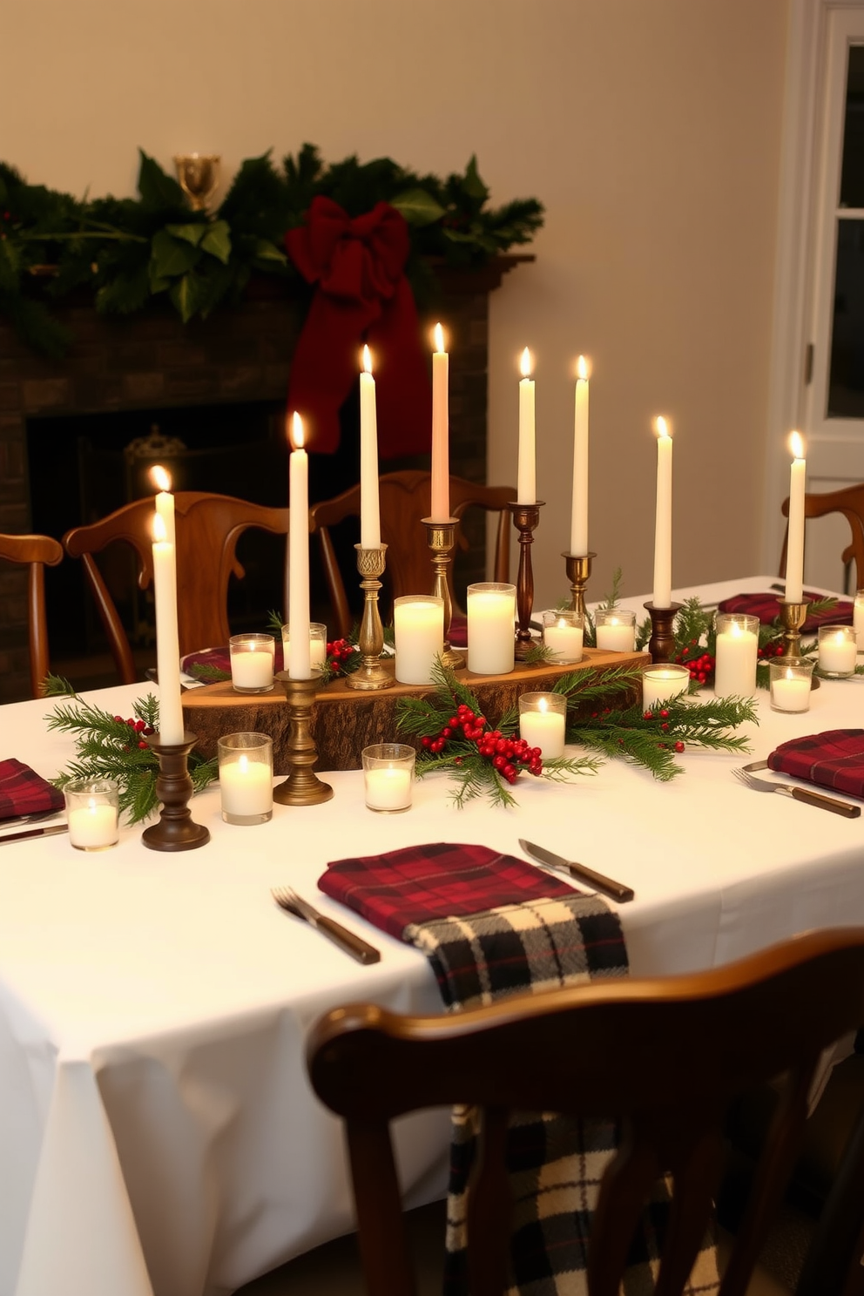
| the brass candlestick holder at x=525, y=571 z-depth | 2.3 metres. |
| the evergreen sprig at x=121, y=753 or the folded napkin at x=772, y=610 in front | The evergreen sprig. |
| real distance the dark red fabric bow at x=353, y=320 to the folded napkin at x=772, y=610 | 1.4 metres. |
| more remote of the dark red fabric bow and the red plaid napkin at x=435, y=883 | The dark red fabric bow. |
| camera-nearest of pixel x=127, y=1011 and pixel x=807, y=772 | Pixel x=127, y=1011. |
